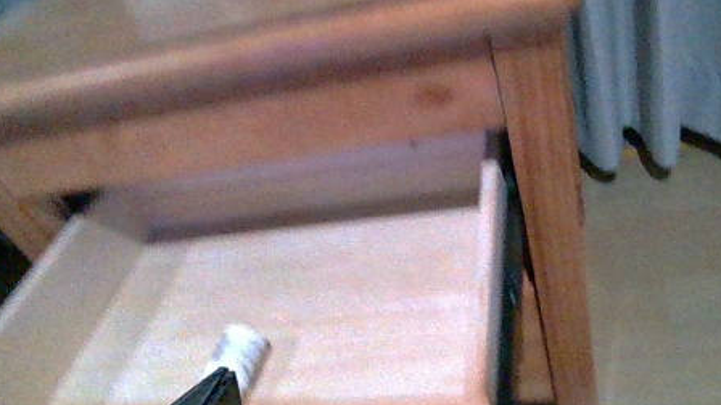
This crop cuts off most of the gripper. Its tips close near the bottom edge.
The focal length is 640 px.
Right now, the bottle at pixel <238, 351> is 37 centimetres from the gripper tips.
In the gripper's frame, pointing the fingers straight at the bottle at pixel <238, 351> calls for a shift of 15 centimetres to the left and 21 centimetres down.
